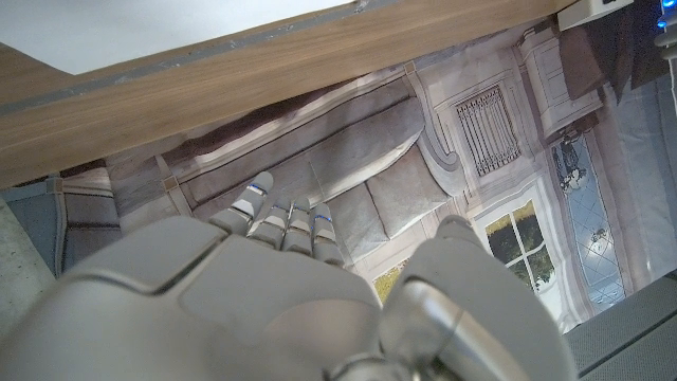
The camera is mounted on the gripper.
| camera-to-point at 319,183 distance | 0.56 meters. |
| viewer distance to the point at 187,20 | 0.20 meters. |
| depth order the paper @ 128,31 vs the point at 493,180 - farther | The point at 493,180. |
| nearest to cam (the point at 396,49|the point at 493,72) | The point at 396,49. |
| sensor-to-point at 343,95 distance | 0.55 meters. |
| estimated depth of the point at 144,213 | 0.48 meters. |
